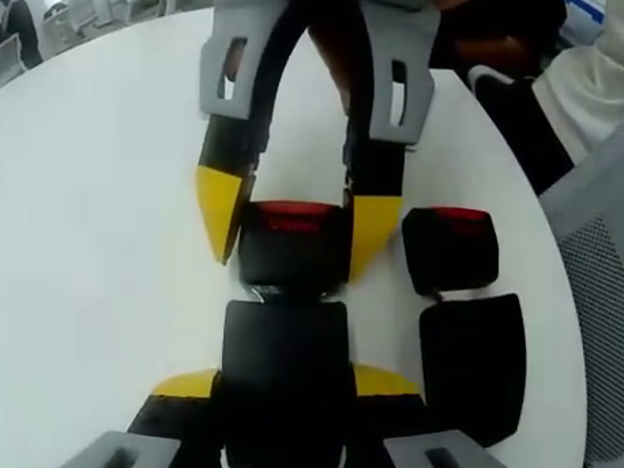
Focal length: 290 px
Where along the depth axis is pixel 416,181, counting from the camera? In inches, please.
The depth is 7.7 in.

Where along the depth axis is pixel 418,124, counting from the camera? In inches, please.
The depth is 4.2 in.

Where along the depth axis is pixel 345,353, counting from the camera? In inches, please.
The depth is 4.1 in.

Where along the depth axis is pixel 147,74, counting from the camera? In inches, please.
The depth is 10.5 in.

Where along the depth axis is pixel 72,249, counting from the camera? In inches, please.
The depth is 5.9 in.

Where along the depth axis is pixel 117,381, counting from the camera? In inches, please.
The depth is 4.5 in.

